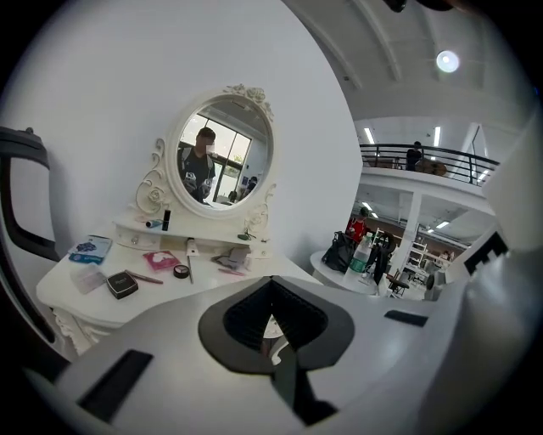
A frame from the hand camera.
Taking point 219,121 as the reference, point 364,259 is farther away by 12.0 centimetres.
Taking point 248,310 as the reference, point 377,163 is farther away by 292.2 centimetres.
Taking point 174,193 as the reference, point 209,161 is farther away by 7.1 centimetres.
